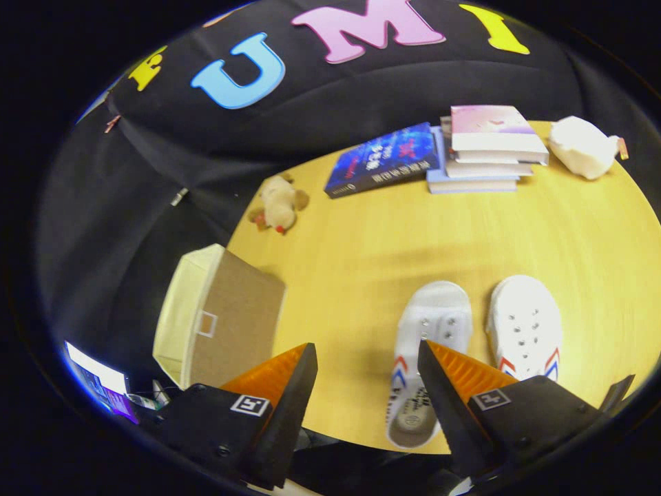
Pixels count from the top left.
greater camera distance (the wooden table near (x=361, y=262), the point at (x=178, y=200)) = point at (x=178, y=200)
measured depth of the point at (x=547, y=328) (centimetres) = 14.1
the storage box near (x=223, y=317) depth value (centimetres) = 31.5
foreground pick, the point at (x=394, y=271) vs the point at (x=397, y=111) = point at (x=394, y=271)
closer to camera (the point at (x=252, y=277) vs the point at (x=350, y=375)) = point at (x=350, y=375)
sensor-to-point at (x=447, y=368) distance (centimetres) = 9.0
3D distance between the wooden table near (x=361, y=262) and the storage box near (x=223, y=317) (centimetres) = 25.5
